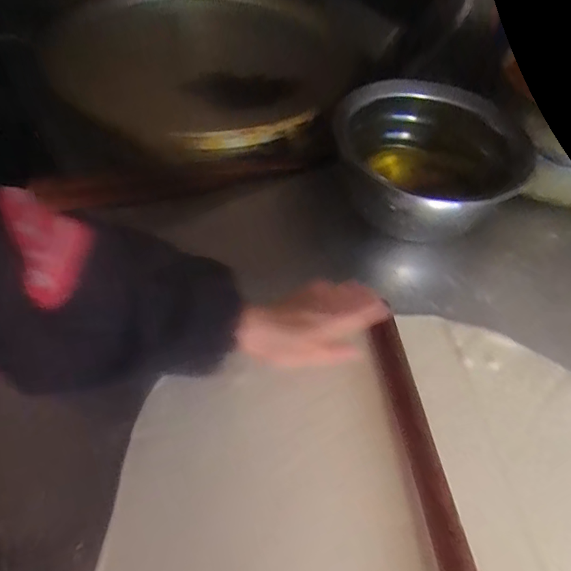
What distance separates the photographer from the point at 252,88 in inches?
42.04

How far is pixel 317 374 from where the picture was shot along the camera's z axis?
44.4 centimetres

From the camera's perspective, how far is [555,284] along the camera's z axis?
58.4cm

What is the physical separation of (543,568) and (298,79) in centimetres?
108.8

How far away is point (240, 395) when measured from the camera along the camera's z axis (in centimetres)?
44.5

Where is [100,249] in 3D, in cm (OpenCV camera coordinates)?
(-12.5, -2.4, 29.1)

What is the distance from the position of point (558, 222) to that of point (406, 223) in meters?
0.28

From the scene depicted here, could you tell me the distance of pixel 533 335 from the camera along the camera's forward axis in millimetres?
542

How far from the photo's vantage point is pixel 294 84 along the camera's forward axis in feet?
3.65

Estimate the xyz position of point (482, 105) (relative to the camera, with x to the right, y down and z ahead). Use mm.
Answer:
(276, -251, 601)

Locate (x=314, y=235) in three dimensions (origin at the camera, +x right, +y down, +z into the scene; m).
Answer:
(0.046, -0.080, 0.688)

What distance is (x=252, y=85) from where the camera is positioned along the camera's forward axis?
1.05m

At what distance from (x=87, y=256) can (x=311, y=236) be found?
1.452 feet

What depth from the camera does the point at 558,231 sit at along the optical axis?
0.65 metres

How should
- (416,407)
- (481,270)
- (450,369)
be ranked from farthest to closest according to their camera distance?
(481,270) > (450,369) > (416,407)

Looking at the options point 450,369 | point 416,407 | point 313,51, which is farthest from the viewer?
point 313,51

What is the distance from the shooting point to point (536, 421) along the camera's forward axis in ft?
1.52

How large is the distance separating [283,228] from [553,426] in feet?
1.43

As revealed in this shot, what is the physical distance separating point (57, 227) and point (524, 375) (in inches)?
19.50

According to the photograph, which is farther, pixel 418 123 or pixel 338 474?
pixel 418 123

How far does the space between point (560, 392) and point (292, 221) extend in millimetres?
418

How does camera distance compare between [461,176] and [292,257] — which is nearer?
[461,176]
